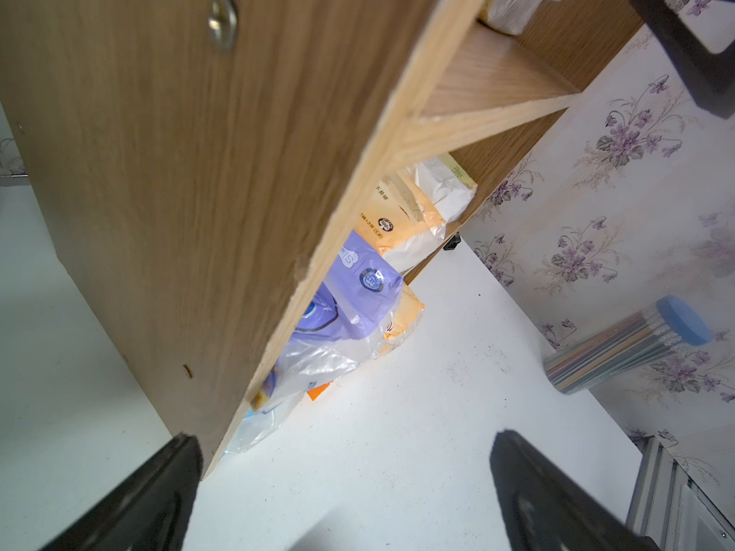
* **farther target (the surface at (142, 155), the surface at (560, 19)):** the surface at (560, 19)
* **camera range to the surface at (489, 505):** 38 cm
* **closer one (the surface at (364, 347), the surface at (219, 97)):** the surface at (219, 97)
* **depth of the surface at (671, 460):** 61 cm
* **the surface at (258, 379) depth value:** 12 cm
